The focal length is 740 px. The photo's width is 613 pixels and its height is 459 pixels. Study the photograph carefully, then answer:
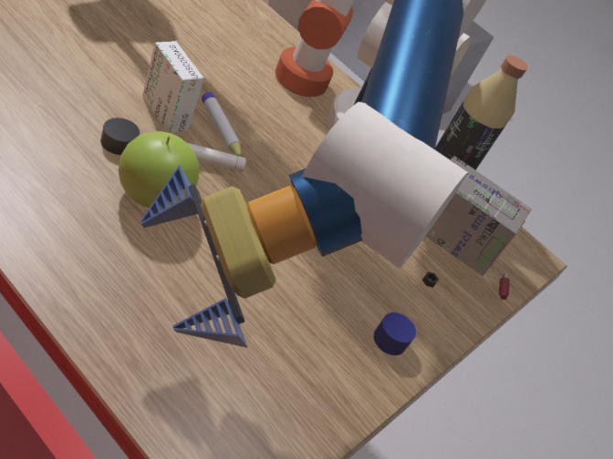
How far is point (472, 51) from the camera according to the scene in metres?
2.167

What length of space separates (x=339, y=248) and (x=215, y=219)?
0.345 ft

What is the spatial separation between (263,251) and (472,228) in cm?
37.8

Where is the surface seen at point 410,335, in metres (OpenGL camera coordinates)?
(0.109, -0.111, -0.771)

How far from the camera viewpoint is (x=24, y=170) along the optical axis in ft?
2.554

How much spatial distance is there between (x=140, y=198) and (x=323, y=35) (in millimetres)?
370

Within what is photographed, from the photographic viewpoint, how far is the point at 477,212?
0.875 m

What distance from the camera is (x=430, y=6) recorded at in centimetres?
72.7

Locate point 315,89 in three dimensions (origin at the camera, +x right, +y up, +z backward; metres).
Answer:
(0.012, 0.197, -1.044)

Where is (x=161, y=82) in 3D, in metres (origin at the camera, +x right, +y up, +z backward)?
(-0.171, 0.174, -0.882)

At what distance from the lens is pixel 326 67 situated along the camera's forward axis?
1.058m

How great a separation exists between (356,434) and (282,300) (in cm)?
16.2

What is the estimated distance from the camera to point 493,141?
96.0 centimetres

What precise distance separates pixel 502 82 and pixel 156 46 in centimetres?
42.0

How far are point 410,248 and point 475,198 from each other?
0.324m

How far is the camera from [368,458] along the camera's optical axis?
1.404m

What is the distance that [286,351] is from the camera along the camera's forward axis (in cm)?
73.4

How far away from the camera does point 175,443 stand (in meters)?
0.628

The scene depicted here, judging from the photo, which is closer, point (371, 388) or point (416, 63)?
point (416, 63)
